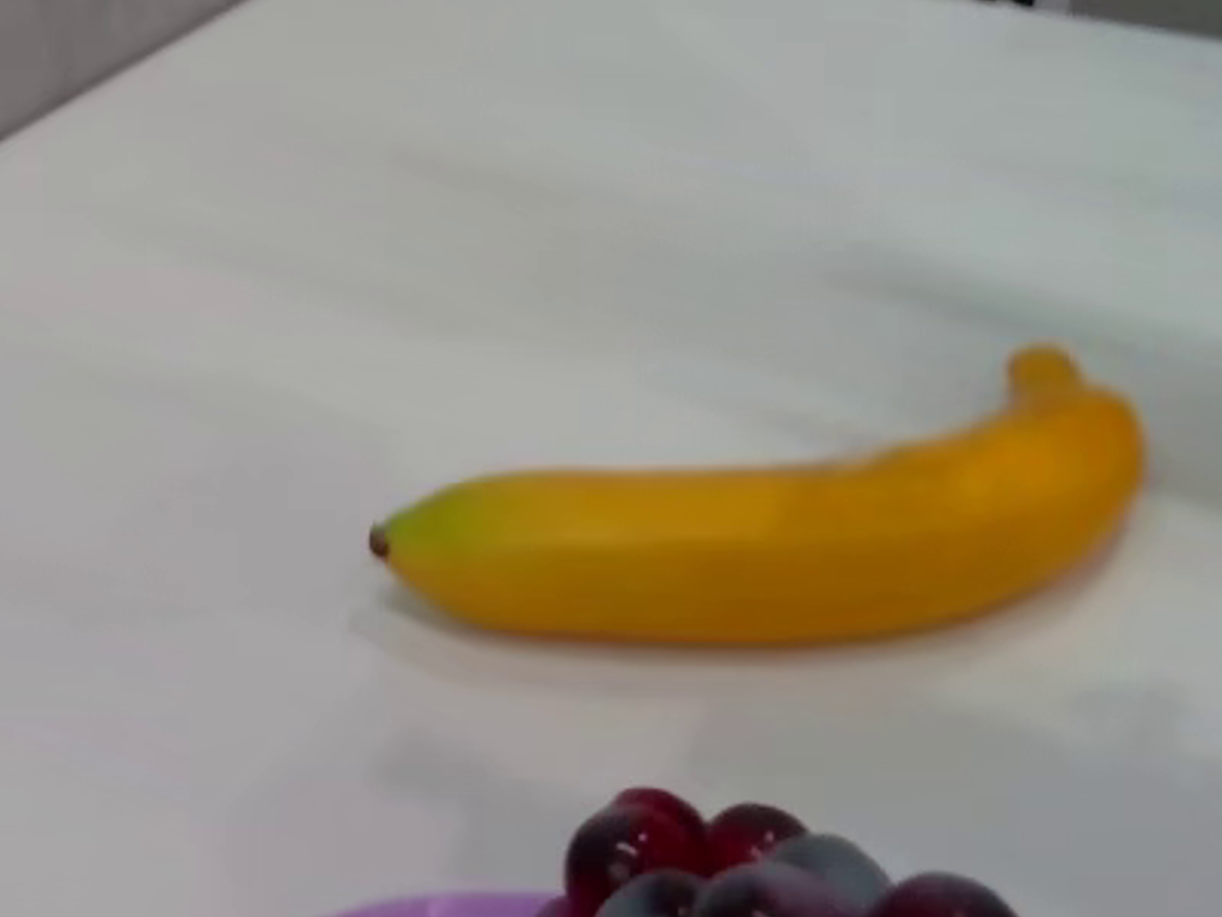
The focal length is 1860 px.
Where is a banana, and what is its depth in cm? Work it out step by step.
Location: (768, 536)
Edge pixels: (444, 614), (1143, 450)
Apparent size = sqrt((1143 - 444)**2 + (614 - 450)**2) = 718 px
Real size ~ 16.8 cm
Depth = focal length * real size / apparent size = 1860 * 16.8 / 718 = 43.5 cm
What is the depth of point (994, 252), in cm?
55.2
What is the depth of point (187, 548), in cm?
47.3
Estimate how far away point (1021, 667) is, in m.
0.41
